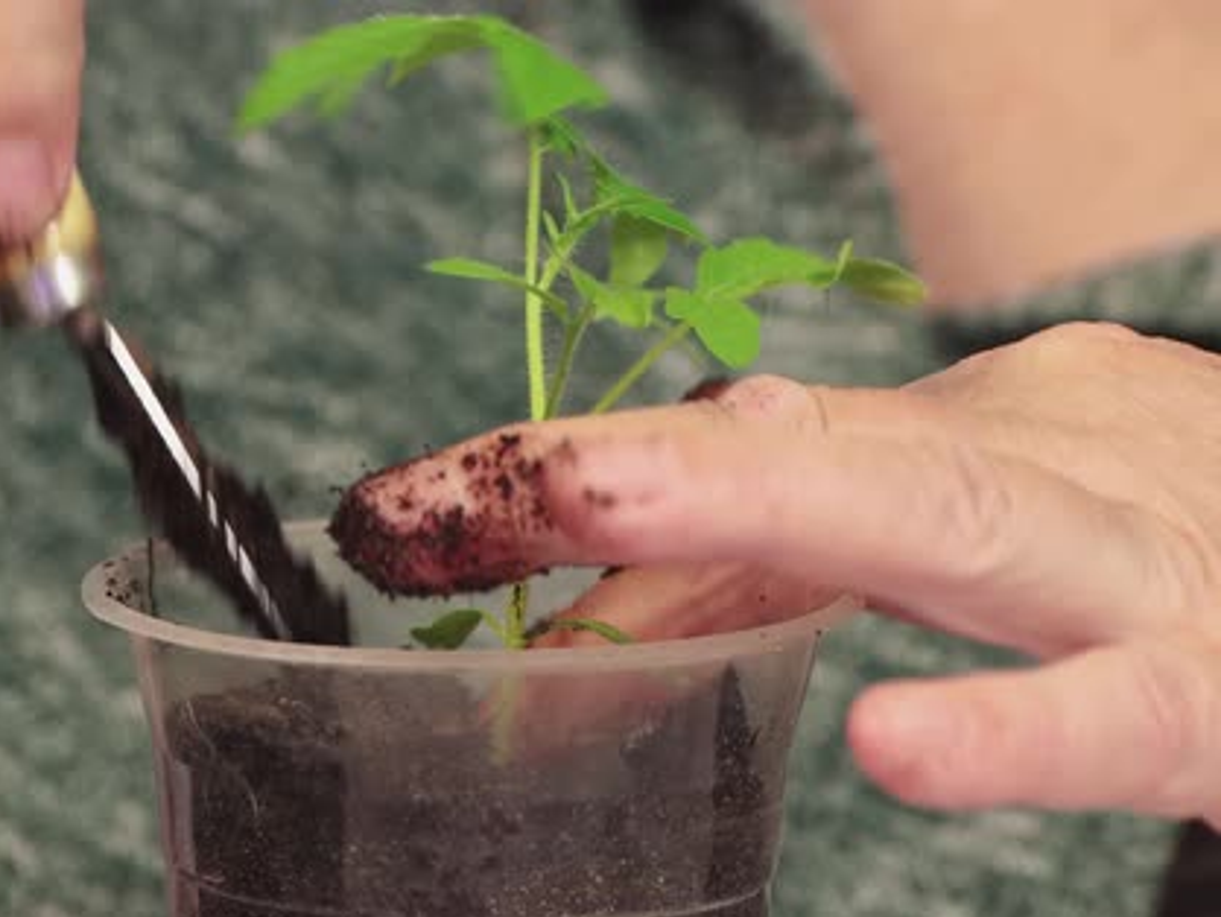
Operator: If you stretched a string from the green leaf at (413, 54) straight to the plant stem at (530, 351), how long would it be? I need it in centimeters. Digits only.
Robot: 4.8
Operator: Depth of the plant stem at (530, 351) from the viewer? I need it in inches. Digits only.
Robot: 15.4
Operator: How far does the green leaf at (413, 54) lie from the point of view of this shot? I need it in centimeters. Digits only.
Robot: 36.6
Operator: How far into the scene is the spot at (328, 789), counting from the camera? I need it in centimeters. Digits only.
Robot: 35.5
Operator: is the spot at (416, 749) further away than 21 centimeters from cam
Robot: Yep.
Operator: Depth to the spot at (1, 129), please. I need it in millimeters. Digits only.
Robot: 414
